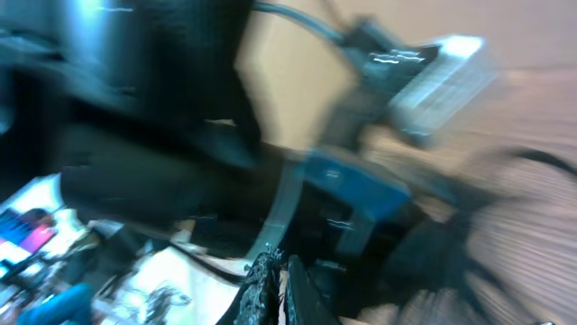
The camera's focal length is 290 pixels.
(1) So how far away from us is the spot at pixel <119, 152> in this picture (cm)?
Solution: 10.8 cm.
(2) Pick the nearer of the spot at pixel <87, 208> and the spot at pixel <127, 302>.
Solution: The spot at pixel <87, 208>.
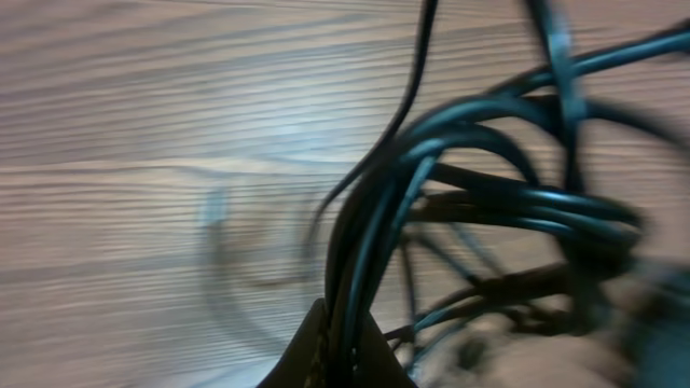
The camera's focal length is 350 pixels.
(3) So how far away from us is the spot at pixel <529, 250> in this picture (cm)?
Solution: 33.4 cm.
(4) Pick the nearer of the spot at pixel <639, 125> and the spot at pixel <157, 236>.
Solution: The spot at pixel <157, 236>.
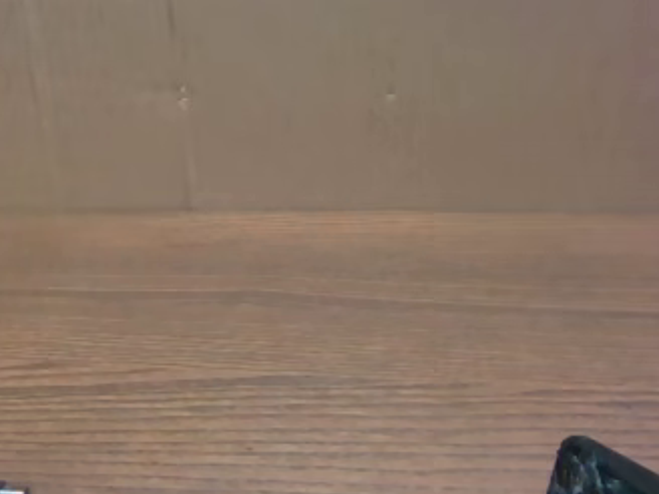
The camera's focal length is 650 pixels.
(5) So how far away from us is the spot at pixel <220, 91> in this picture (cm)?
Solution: 59.2 cm.
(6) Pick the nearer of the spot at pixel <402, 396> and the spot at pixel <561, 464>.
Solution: The spot at pixel <561, 464>.
